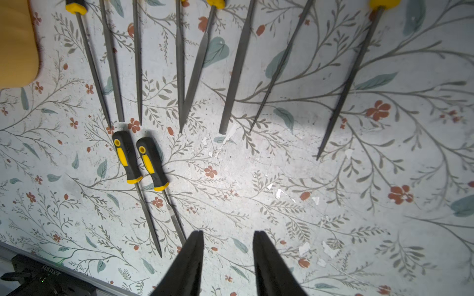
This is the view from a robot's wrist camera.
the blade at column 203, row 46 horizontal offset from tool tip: Left: 1.1 in
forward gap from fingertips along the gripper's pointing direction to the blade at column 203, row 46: 4.6 in
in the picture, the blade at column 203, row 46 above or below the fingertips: Above
